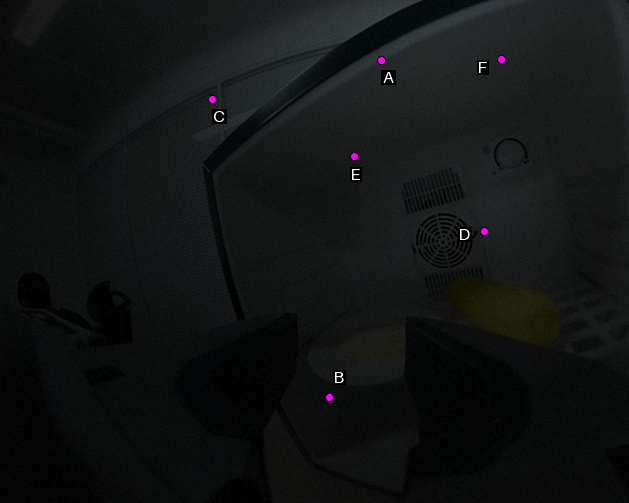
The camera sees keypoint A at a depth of 86 millimeters.
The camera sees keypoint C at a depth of 1318 millimeters.
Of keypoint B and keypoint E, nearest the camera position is keypoint E.
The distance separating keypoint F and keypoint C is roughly 1867 millimeters.
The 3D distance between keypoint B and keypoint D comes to 317 millimeters.
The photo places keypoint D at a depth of 224 millimeters.
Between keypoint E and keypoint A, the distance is 153 millimeters.
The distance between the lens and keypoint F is 70 millimeters.
